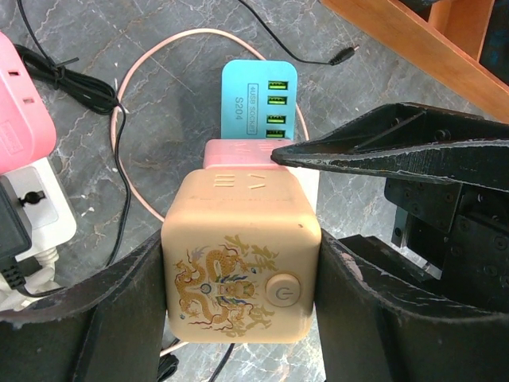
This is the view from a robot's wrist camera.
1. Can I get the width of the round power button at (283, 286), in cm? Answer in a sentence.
The real-world width of the round power button at (283, 286) is close to 1.2 cm.
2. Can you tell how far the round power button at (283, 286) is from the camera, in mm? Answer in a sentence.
Seen from the camera, the round power button at (283, 286) lies at a depth of 123 mm.
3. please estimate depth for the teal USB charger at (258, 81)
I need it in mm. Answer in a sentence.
From the viewpoint of this photo, the teal USB charger at (258, 81) is 217 mm away.
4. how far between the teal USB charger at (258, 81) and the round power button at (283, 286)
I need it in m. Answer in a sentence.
Taking depth into account, the teal USB charger at (258, 81) and the round power button at (283, 286) are 0.140 m apart.
